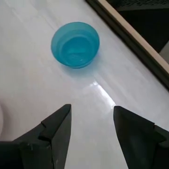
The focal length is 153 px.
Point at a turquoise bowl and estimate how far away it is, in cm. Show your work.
Location: (75, 44)
Edges: (64, 65), (85, 23)
Apparent span = sqrt((85 - 64)^2 + (65 - 23)^2) = 47 px
True span: about 12.0 cm
Depth = focal length * true span / apparent span = 153 * 12.0 / 47 = 39.1 cm
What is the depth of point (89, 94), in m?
0.39
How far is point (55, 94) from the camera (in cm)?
40.5
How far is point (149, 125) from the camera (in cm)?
7.2
